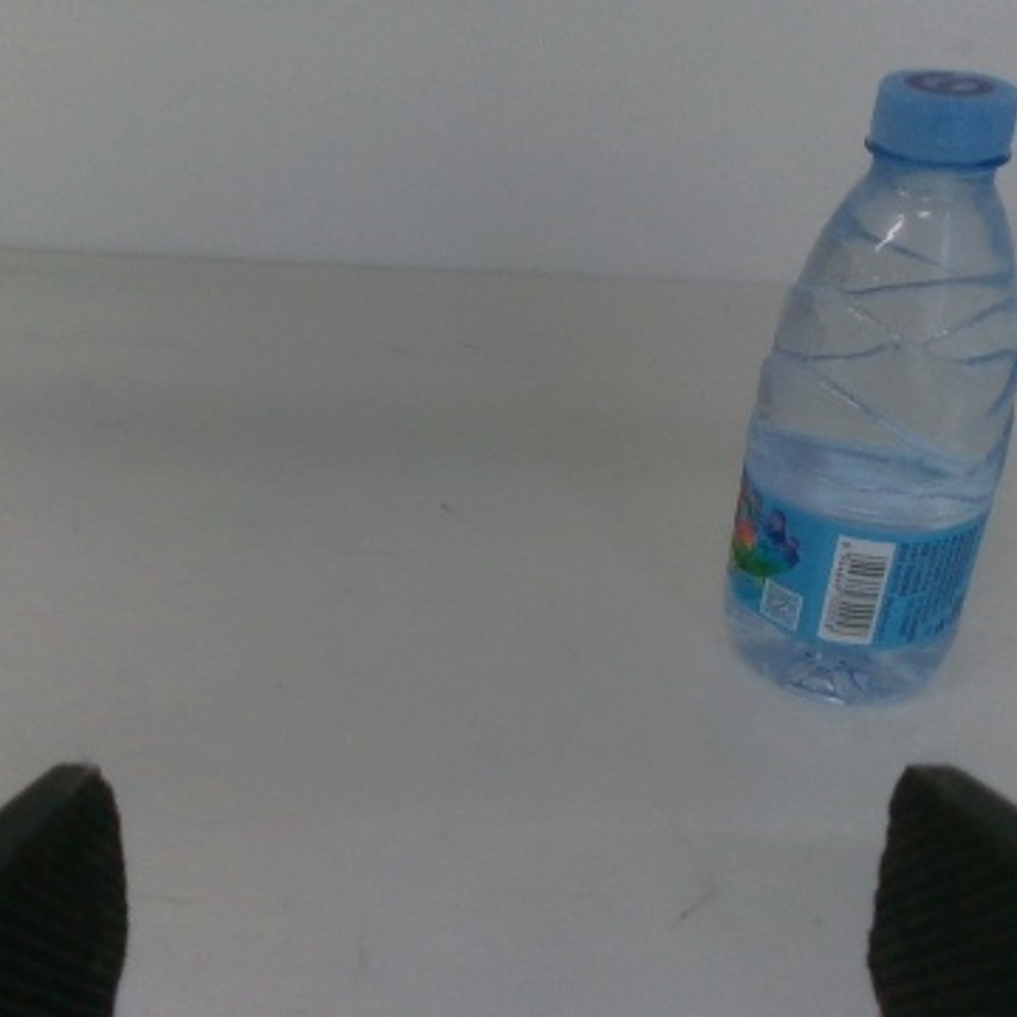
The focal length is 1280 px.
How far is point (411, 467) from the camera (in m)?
0.471
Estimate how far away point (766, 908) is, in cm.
30.2
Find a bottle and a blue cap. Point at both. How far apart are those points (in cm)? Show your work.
Bottle: at (888, 371), depth ~ 31.4 cm
Blue cap: at (944, 111), depth ~ 28.7 cm
Difference in the image plane ~ 5.5 cm
Depth difference = 31.4 - 28.7 = 2.7 cm
Total distance = sqrt(difference in the image plane**2 + depth difference**2) = sqrt(5.5**2 + 2.7**2) = 6.1 cm
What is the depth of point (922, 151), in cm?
29.1
